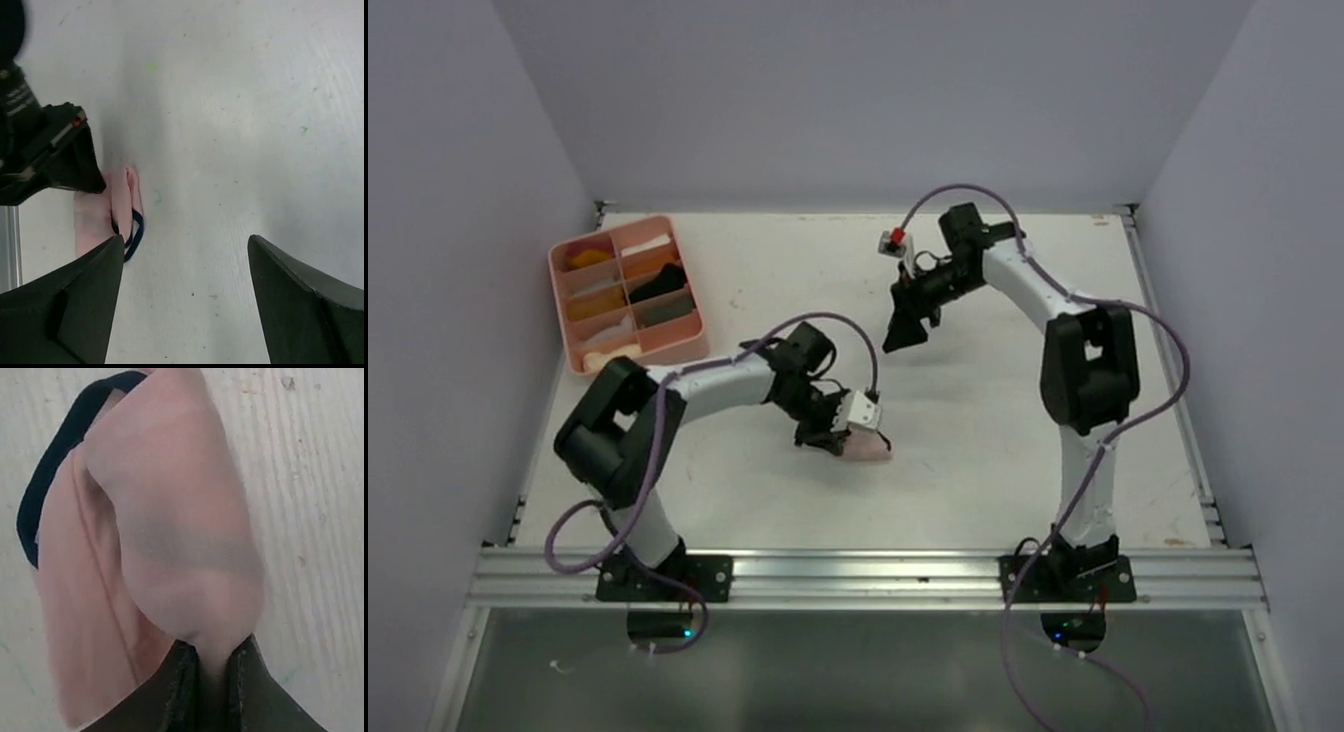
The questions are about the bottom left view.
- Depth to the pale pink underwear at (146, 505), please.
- 13.1 cm
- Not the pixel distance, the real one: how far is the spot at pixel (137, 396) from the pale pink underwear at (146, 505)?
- 3.4 cm
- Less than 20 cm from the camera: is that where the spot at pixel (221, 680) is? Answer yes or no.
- yes
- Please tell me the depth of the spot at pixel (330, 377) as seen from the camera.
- 15.3 cm
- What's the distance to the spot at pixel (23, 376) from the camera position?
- 15.4 cm
